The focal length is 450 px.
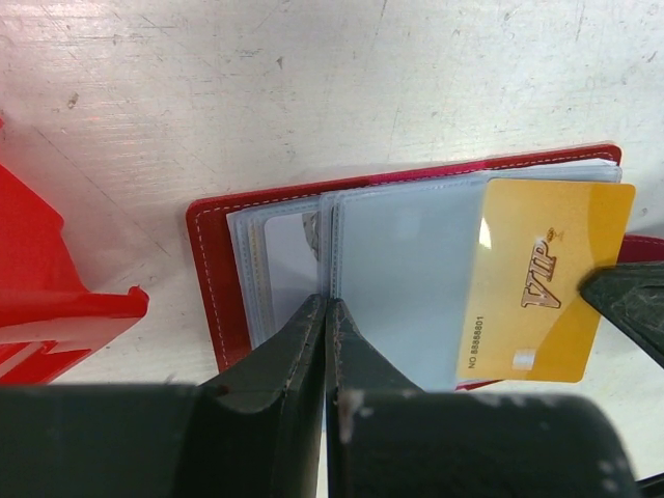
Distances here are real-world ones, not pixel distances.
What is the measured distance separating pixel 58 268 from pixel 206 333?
0.201 feet

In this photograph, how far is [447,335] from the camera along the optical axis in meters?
0.172

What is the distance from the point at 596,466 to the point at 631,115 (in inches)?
7.03

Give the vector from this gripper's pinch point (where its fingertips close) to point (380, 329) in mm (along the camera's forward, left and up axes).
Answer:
(12, -20, -10)

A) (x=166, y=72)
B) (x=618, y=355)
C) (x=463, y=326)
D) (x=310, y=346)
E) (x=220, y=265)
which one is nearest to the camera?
(x=310, y=346)

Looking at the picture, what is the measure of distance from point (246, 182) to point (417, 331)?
83 millimetres

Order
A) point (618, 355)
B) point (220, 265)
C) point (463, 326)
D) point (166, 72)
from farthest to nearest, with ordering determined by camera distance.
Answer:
point (618, 355)
point (463, 326)
point (220, 265)
point (166, 72)

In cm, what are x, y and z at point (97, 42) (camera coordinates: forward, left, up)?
(11.2, 5.8, 5.1)

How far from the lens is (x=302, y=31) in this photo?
123 mm

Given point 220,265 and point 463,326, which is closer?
point 220,265

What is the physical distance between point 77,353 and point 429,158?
0.117m

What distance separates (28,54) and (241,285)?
0.269 ft

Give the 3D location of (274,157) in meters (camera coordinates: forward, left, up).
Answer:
(0.136, 0.017, 0.028)

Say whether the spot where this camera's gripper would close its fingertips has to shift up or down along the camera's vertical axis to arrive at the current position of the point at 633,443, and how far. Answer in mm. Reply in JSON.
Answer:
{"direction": "down", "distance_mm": 104}

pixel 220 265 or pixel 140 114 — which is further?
pixel 220 265

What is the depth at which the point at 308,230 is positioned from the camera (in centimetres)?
14.0

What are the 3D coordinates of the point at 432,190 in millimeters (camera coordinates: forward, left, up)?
(147, -33, 19)

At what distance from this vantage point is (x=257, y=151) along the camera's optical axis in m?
0.134

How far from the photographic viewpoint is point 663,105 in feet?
0.549

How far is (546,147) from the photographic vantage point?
0.161 metres

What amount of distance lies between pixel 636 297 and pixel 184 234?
0.527 ft

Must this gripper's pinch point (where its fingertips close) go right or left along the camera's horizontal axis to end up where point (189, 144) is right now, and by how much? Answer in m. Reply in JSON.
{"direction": "left", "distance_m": 0.038}

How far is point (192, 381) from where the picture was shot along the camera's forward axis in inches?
6.45

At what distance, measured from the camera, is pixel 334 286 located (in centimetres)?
15.0

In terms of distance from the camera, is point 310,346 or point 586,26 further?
point 586,26

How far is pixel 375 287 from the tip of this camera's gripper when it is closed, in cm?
1.8

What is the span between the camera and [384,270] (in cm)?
15.3
